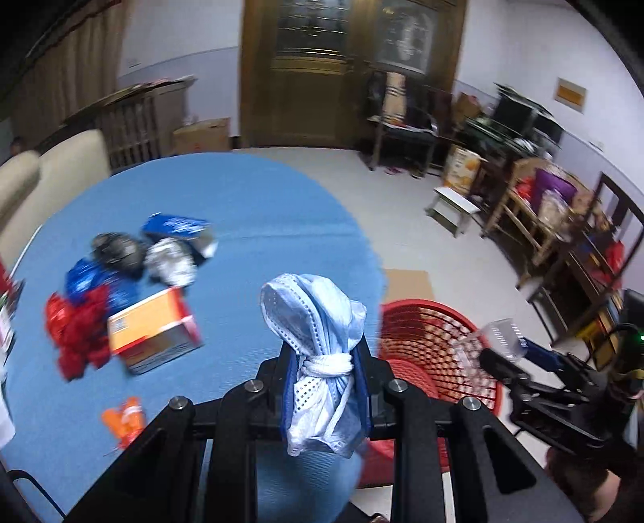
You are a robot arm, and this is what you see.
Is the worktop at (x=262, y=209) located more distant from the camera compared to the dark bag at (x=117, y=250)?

Yes.

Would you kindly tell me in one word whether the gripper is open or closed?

Closed

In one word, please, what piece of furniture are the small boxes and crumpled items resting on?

Table

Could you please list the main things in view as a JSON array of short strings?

["round table", "light blue face mask", "orange and white box", "blue box", "red crumpled plastic", "blue crumpled plastic", "black crumpled plastic", "silver crumpled ball", "orange crumpled item", "red basket", "chairs", "wooden door", "cardboard boxes"]

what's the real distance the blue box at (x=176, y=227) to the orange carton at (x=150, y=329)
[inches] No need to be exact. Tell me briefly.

Straight line: 5 in.

